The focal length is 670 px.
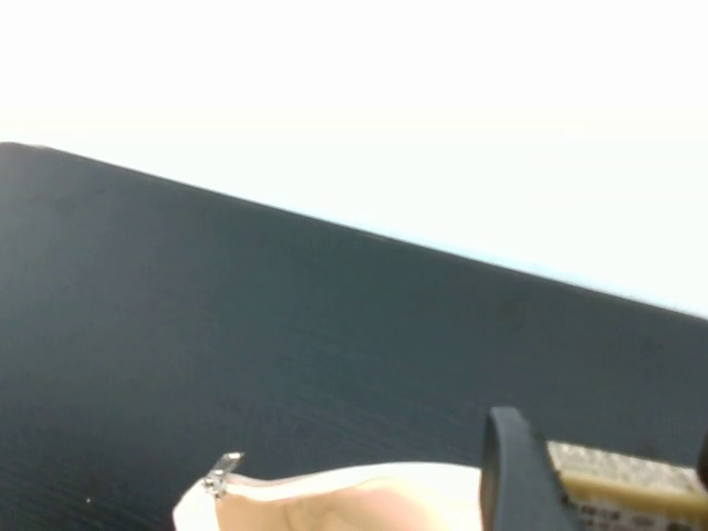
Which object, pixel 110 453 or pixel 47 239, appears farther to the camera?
pixel 47 239

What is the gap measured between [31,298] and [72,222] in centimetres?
7.0

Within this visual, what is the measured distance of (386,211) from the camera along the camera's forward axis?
436 millimetres

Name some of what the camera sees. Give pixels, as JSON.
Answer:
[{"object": "pale yellow eraser", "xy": [630, 474]}]

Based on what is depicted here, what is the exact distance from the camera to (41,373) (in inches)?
15.51

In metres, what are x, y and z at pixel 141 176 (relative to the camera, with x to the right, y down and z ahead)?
(-0.159, -0.078, 0.509)

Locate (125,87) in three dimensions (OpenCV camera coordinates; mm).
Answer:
(-157, -134, 471)

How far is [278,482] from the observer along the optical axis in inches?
12.86

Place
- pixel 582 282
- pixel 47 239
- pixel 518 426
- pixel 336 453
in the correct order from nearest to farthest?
pixel 518 426 → pixel 336 453 → pixel 582 282 → pixel 47 239

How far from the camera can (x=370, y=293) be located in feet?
1.322

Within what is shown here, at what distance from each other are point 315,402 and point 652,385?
171mm

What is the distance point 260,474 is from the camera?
334mm

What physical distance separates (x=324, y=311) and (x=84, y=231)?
0.640ft

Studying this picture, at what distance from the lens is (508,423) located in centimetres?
10.8

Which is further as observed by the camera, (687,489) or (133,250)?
(133,250)

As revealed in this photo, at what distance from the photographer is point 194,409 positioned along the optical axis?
36.3 cm

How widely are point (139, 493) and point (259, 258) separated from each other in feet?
0.533

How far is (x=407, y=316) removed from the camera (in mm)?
387
